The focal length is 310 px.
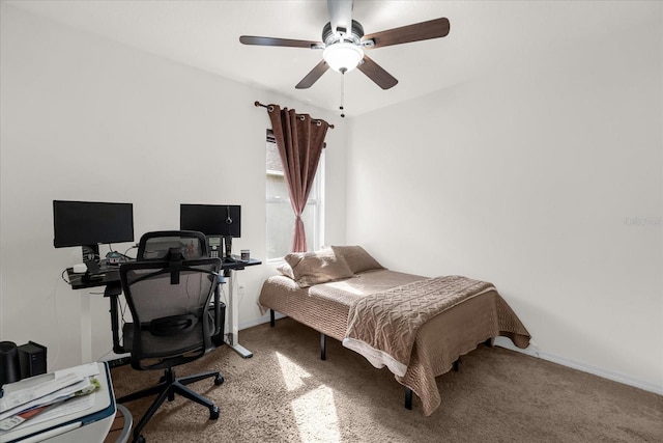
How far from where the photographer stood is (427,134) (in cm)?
358

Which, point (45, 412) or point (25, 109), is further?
point (25, 109)

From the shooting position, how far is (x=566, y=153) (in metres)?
2.64

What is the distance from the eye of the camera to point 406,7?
2.09m

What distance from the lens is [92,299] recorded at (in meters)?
2.52

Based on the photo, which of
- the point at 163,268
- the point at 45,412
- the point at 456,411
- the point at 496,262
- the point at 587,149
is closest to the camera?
the point at 45,412

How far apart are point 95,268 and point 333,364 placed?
195cm

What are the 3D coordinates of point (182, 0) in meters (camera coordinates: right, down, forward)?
(-0.98, -1.46, 2.03)

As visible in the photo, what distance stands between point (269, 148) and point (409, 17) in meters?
2.07

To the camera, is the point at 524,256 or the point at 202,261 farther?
the point at 524,256

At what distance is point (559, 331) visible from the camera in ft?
8.83

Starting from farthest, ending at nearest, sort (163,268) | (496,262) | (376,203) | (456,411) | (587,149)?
1. (376,203)
2. (496,262)
3. (587,149)
4. (456,411)
5. (163,268)

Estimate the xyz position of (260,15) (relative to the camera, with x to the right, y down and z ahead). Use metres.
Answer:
(-0.50, -1.46, 2.18)

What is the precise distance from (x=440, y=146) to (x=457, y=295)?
5.72 ft

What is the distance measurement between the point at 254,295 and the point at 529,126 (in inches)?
129

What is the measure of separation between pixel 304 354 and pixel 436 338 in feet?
4.23

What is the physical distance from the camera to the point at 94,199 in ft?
8.13

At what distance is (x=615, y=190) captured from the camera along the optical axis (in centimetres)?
243

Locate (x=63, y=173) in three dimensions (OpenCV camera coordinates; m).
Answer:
(-2.04, -0.36, 2.34)

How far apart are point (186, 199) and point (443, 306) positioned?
2.49 m

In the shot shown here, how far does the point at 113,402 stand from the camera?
1.03 meters

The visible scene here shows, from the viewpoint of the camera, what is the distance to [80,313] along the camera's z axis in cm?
228

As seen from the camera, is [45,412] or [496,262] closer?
[45,412]
